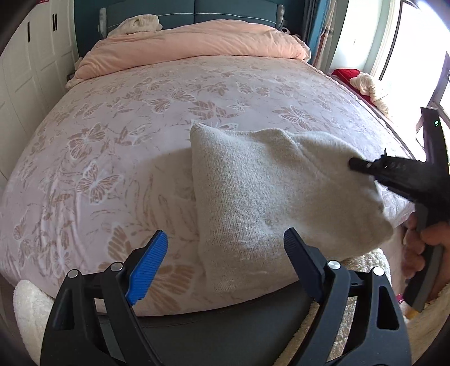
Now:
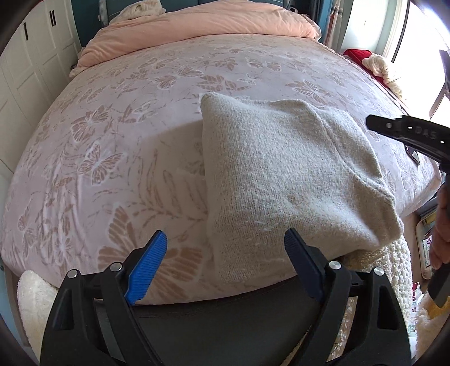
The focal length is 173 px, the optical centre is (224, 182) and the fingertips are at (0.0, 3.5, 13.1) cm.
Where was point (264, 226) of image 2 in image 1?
[246, 244]
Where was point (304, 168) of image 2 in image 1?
[281, 193]
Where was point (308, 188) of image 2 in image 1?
[283, 210]
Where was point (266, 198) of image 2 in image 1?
[247, 221]
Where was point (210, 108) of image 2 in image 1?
[197, 141]
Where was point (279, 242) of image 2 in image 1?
[260, 257]
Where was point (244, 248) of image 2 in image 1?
[231, 263]
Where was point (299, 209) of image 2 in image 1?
[274, 229]
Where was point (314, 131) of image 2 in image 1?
[290, 156]
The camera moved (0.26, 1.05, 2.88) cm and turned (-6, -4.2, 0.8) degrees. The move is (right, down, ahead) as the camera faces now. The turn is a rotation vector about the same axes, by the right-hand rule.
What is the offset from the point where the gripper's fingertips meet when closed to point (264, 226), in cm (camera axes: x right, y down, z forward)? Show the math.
Same point in image 1: (246, 244)
Lens distortion: small
With the camera's turn undone = (246, 244) rotated by (6, 4.2, -0.8) degrees = (259, 224)
Shift in x = 259 - 264 = -5 px, too small to triangulate
Depth by eye: about 14.0 cm
Right of the camera: about 3.3 cm
Down from the camera: about 3.7 cm
From the fingertips = (right, down, depth) - fingertips = (3.3, 3.7, 14.0) - (0.0, 3.5, 13.1) = (3.3, 0.2, 0.9) cm
Would the fingertips close on that exact spot? maybe
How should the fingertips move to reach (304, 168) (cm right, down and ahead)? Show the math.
Same point in image 1: (281, 193)
Lens distortion: too large to triangulate
Depth by eye: about 16.4 cm
Right of the camera: about 8.2 cm
Down from the camera: about -1.4 cm
From the fingertips = (right, down, depth) - fingertips = (8.2, -1.4, 16.4) - (0.0, 3.5, 13.1) = (8.2, -4.9, 3.3) cm
Would the fingertips close on that exact spot? no
